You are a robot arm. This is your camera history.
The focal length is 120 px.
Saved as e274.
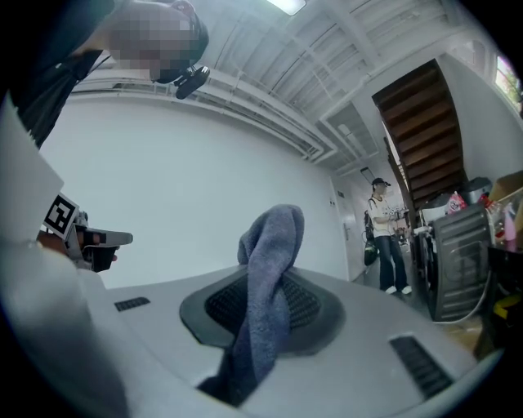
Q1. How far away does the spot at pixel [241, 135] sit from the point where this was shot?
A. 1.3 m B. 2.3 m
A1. A

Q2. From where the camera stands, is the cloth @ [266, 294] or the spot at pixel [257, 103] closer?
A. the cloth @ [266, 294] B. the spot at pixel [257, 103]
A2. A

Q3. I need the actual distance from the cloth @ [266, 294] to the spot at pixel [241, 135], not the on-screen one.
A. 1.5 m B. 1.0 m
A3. A

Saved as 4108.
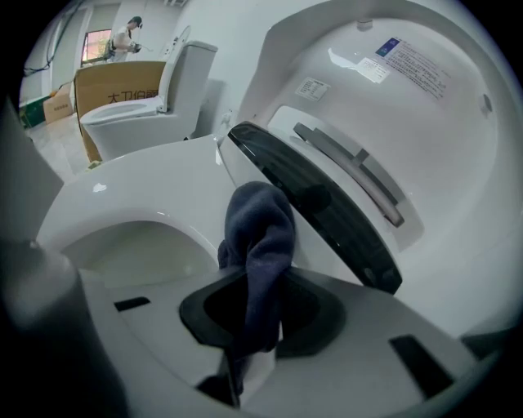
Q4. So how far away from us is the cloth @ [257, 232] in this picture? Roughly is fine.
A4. 0.1 m

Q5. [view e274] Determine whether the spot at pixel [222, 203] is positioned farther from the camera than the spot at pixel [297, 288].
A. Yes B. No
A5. A

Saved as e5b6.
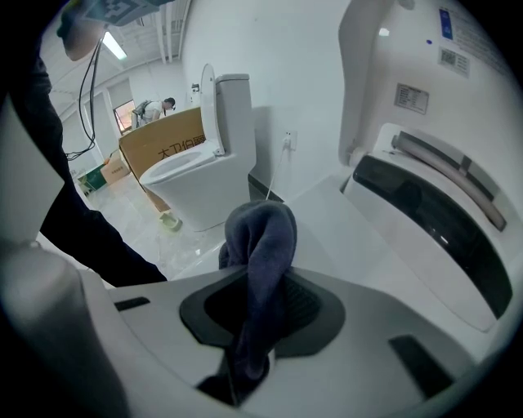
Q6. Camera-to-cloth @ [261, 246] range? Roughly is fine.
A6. 0.1 m

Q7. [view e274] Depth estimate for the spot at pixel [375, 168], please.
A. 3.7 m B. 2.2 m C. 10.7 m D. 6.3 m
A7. B

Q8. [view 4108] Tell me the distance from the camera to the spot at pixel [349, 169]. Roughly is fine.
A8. 0.2 m

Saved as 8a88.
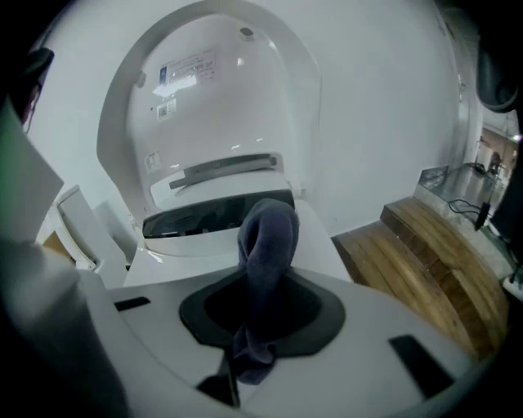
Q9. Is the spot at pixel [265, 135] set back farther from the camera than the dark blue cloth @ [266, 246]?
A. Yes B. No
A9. A

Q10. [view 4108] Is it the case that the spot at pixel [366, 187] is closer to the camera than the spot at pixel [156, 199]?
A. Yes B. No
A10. B

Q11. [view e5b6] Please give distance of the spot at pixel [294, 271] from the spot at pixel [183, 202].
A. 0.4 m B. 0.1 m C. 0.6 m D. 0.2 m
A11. C

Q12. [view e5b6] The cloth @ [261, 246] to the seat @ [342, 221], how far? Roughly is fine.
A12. 0.1 m

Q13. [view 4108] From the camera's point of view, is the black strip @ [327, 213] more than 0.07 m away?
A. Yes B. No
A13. A

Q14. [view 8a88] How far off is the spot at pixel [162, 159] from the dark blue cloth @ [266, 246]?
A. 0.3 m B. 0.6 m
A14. A

